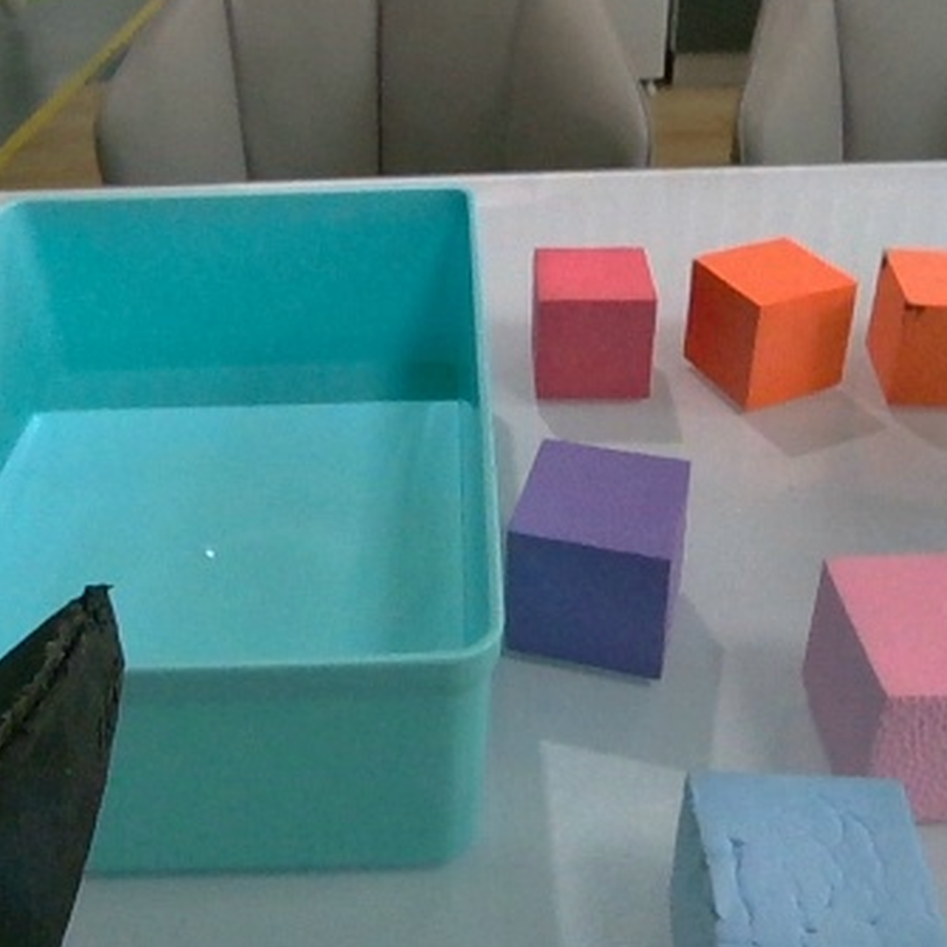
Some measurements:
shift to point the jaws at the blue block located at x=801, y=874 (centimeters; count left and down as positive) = -8.0, 18.5
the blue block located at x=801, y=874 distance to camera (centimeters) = 27.8
